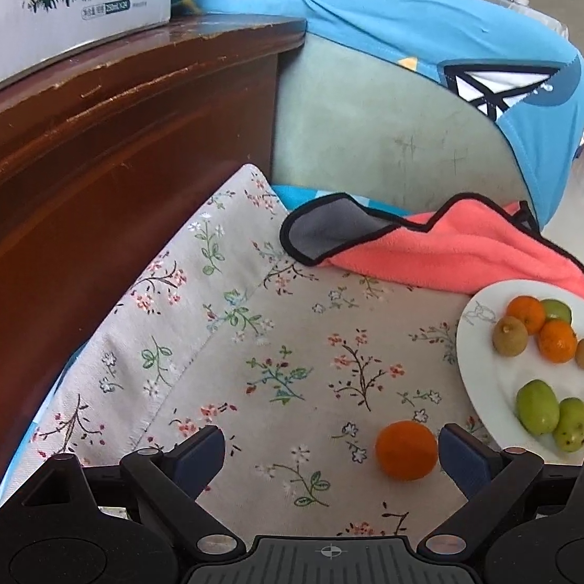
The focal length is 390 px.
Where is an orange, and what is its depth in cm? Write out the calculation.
Location: (405, 446)
Opposite edges: (406, 420), (406, 480)
Span in pixels = 480 − 420 = 60 px
True span ≈ 3.2 cm
Depth = focal length × true span ÷ span in pixels = 390 × 3.2 ÷ 60 = 20.8 cm
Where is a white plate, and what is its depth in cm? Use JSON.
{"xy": [493, 380], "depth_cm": 24.7}
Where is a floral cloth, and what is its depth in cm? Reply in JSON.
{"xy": [301, 361], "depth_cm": 25.0}
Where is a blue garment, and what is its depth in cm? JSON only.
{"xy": [463, 42], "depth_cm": 26.2}
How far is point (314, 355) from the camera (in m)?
0.254
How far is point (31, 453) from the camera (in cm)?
15.0
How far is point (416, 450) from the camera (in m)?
0.191
